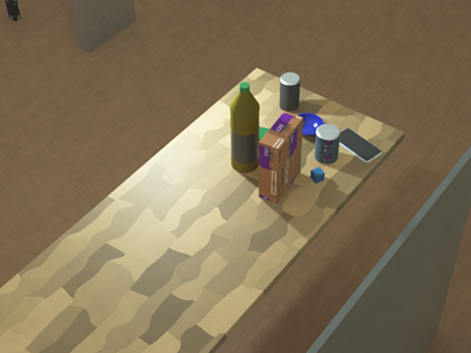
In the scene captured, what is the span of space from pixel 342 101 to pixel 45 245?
1647mm

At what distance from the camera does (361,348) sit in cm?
238.2

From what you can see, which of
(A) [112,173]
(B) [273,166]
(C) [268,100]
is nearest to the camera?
(B) [273,166]

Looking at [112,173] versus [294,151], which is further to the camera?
[112,173]

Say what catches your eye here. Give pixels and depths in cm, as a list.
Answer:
- box [280, 157]: 242.4 cm
- bottle [244, 130]: 252.1 cm

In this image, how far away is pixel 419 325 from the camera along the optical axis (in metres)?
2.935

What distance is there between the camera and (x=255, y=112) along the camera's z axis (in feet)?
8.167

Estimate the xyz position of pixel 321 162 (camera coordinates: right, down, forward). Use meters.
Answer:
(0.269, -0.045, 2.661)

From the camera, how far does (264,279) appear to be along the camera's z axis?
7.694 feet

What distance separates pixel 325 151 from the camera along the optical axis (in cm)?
262.6

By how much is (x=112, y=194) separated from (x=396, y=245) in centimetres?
87.1

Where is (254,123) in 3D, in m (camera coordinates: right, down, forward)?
(0.055, -0.157, 2.514)

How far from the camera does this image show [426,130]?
4.138 metres

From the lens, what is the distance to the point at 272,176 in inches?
97.58

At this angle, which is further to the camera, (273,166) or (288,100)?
(288,100)

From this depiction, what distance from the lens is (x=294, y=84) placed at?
2765 millimetres

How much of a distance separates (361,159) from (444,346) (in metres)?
0.997

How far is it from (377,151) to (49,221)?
65.39 inches
